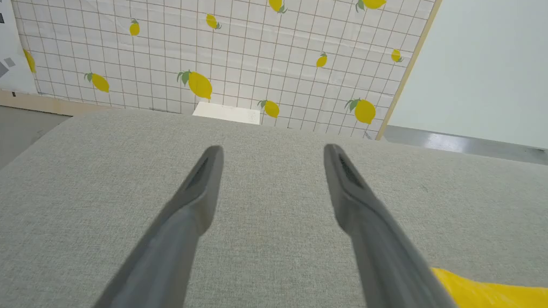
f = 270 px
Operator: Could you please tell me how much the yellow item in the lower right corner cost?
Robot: I can't tell from the photo.
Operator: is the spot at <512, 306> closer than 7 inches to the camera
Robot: no
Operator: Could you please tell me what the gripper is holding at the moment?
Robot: The gripper isn't holding anything; its fingers are open and empty.
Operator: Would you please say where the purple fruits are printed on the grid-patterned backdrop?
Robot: The printed fruits are yellow, not purple.
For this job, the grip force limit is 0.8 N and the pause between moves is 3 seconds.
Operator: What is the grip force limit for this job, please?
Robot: 0.8 N
